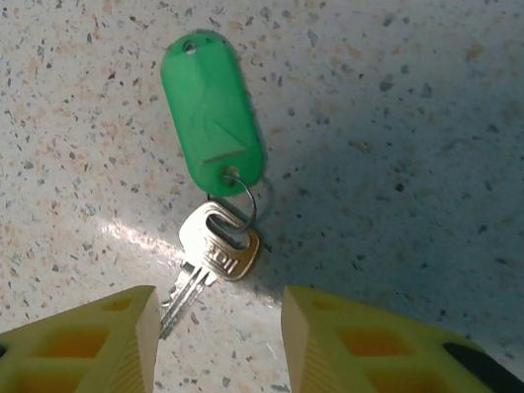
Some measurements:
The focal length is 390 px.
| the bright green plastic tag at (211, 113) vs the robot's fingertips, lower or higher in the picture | higher |
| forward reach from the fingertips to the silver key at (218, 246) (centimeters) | 3 |
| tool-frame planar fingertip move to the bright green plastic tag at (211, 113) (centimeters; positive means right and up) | (+0, +3) |
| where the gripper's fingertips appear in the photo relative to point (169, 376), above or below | above |
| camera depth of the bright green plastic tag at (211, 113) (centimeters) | 11 |
